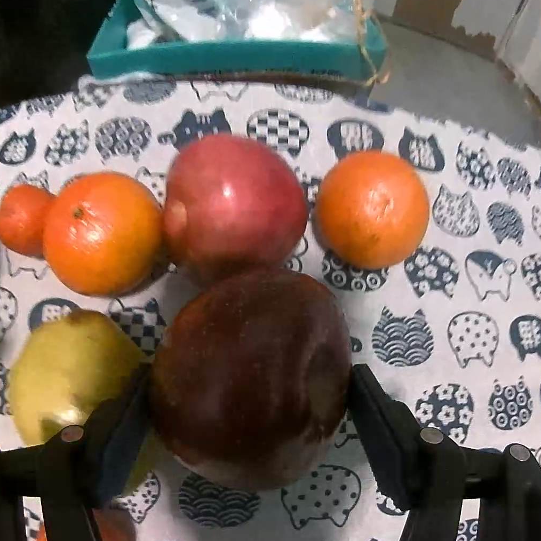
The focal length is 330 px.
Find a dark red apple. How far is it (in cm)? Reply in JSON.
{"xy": [250, 375], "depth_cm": 8.5}
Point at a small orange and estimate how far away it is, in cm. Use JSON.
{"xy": [114, 535], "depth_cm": 11.1}
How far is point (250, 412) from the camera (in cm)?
8.3
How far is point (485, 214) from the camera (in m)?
0.195
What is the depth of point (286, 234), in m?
0.138
